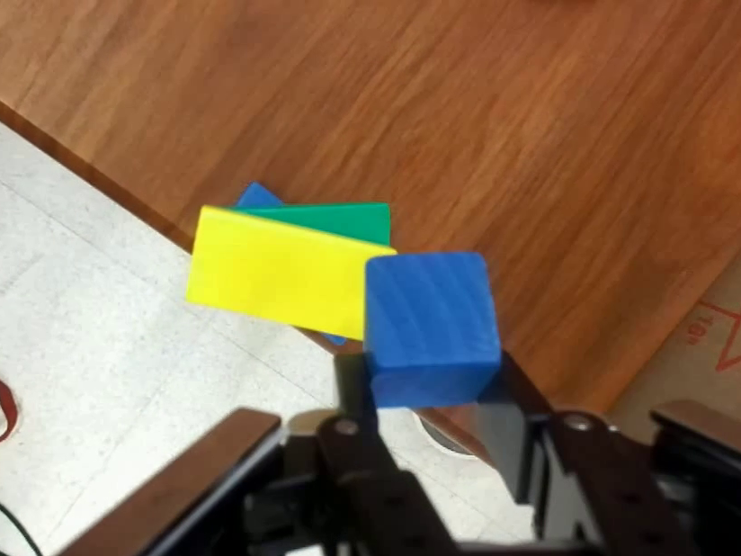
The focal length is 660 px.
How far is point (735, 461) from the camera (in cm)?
11.3
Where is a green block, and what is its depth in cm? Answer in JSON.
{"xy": [349, 219], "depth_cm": 20.1}
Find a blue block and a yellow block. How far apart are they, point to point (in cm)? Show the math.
Blue block: pixel (432, 349), depth ≈ 15.9 cm
Yellow block: pixel (277, 271), depth ≈ 19.0 cm
Offset across the image ≈ 4.5 cm
Depth offset = 19.0 - 15.9 = 3.1 cm
Distance = √(offset across the image² + depth offset²) = √(4.5² + 3.1²) = 5.5 cm
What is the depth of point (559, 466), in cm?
11.5
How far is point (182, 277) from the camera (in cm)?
94.2
